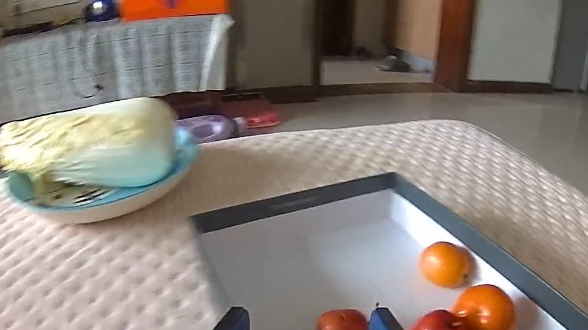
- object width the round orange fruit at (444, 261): 0.036 metres.
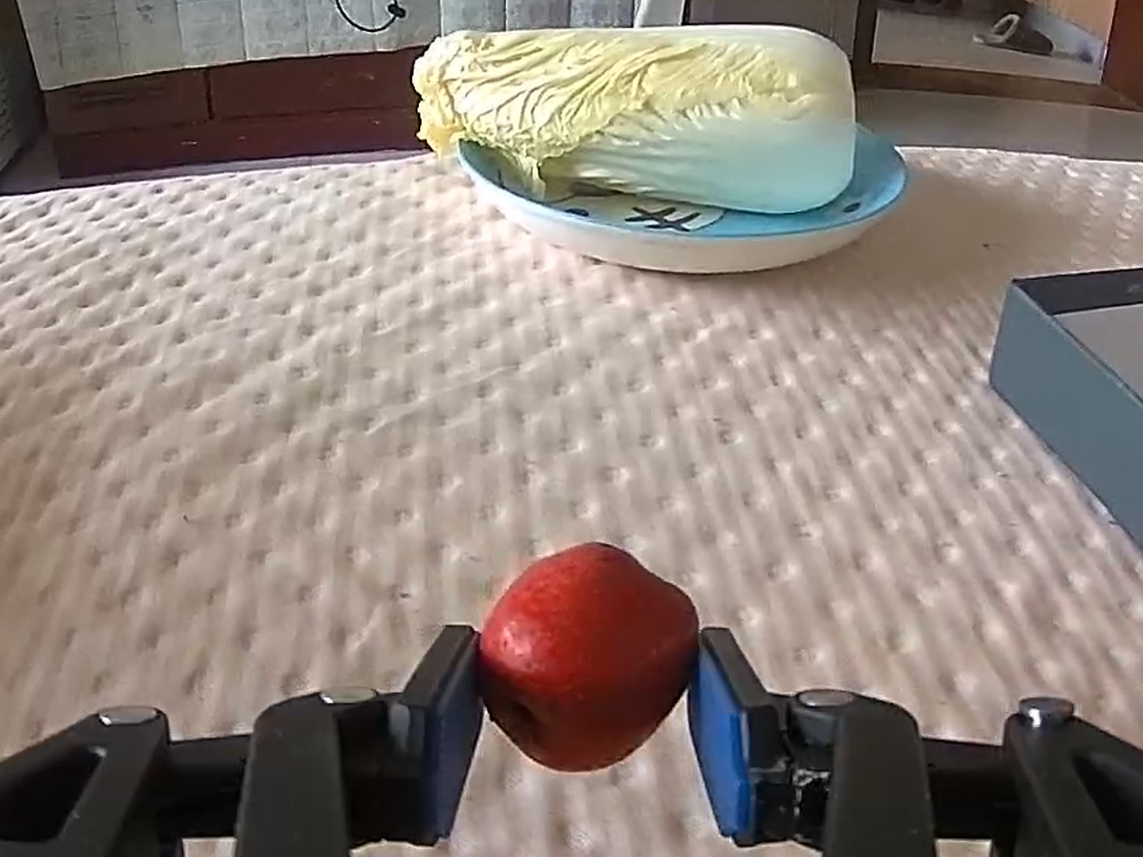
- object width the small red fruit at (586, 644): 0.029 metres.
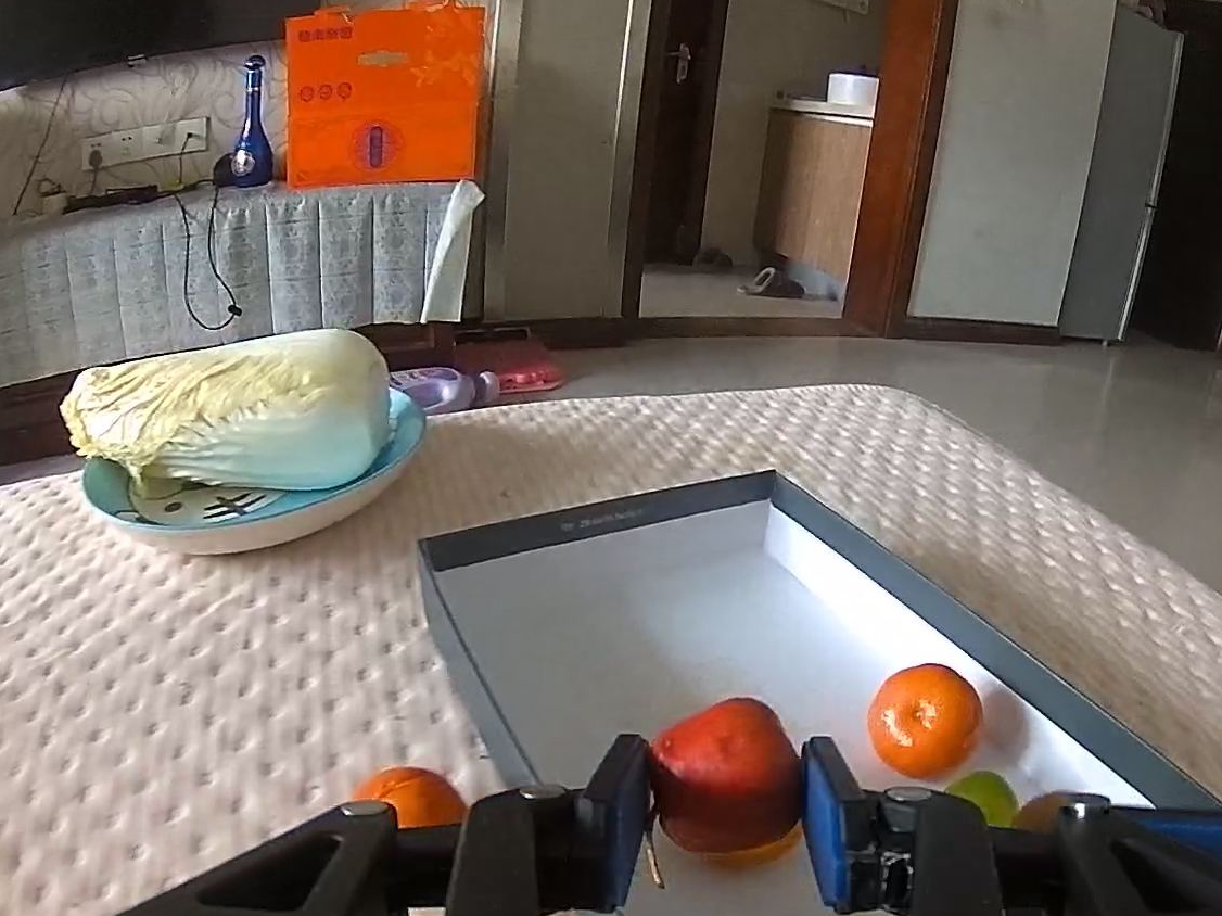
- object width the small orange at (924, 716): 0.039 metres.
